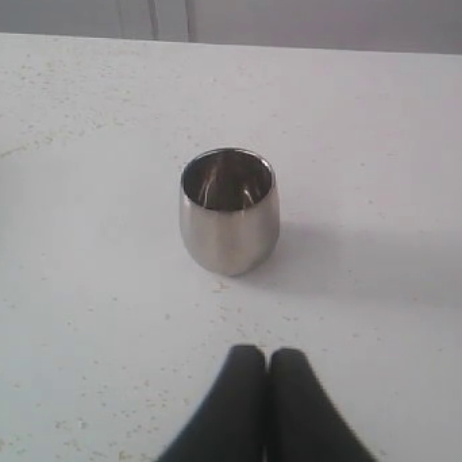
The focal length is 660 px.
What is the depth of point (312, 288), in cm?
49.4
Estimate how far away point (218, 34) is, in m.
1.212
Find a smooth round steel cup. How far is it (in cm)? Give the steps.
Position in the image: (228, 200)
Opposite edges: (229, 149), (229, 274)
Size in the image = 274 - 149 = 125 px
Real size ~ 9.3 cm
Depth = focal length * real size / size in the image = 660 * 9.3 / 125 = 49.1 cm
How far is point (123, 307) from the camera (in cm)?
48.6
